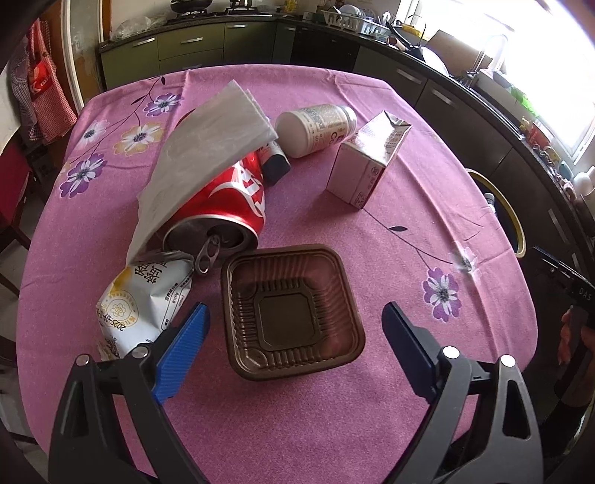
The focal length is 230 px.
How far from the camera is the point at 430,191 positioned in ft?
0.76

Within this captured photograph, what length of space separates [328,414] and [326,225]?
5.41 inches

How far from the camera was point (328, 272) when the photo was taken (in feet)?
0.46

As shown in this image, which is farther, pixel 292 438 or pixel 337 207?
pixel 337 207

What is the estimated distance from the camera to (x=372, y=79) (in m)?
0.38

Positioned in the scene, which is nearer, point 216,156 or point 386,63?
point 216,156

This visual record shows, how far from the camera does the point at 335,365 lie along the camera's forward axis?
10.0cm

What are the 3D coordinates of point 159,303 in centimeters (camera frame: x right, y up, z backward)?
(-6.8, -3.0, -9.7)

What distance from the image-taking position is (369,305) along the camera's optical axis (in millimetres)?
150

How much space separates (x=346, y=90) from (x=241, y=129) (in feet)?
1.16

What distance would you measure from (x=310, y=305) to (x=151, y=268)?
98mm

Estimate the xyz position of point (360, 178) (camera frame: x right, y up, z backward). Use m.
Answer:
(0.051, 0.052, -0.170)

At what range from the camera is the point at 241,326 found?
12.8 cm

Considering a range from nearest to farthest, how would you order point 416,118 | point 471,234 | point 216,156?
point 216,156 < point 471,234 < point 416,118

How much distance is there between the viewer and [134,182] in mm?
174

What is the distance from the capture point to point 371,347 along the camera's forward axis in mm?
135

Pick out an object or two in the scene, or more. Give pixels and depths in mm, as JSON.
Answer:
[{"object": "silver snack bag", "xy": [143, 302], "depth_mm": 93}, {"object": "crushed red cola can", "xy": [231, 201], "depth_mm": 106}, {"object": "milk carton", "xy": [366, 164], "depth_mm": 156}, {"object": "pink tablecloth", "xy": [409, 223], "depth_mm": 199}, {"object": "brown plastic tray", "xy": [292, 311], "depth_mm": 141}, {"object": "white bottle", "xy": [316, 128], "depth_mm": 188}]

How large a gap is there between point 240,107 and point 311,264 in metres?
0.10
